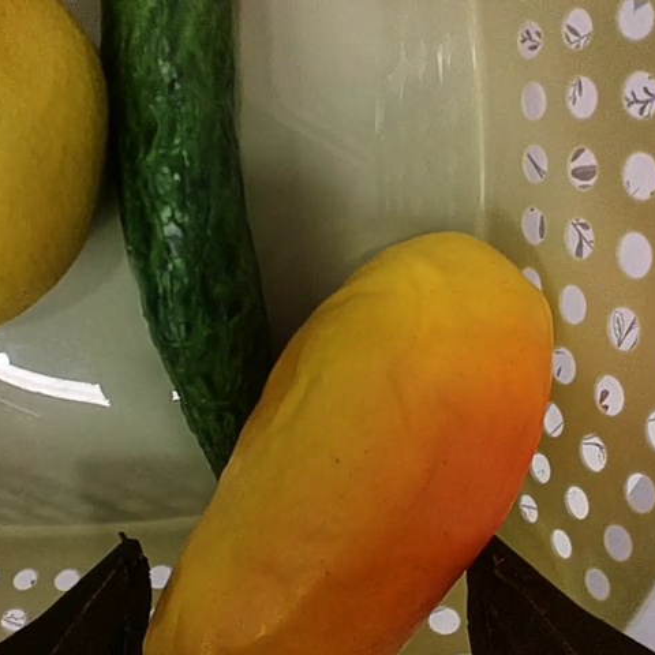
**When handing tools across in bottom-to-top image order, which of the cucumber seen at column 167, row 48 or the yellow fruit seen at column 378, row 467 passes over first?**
the yellow fruit

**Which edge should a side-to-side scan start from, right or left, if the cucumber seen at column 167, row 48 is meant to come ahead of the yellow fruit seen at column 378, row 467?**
left

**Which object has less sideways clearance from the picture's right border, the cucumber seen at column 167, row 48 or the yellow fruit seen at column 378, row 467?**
the yellow fruit

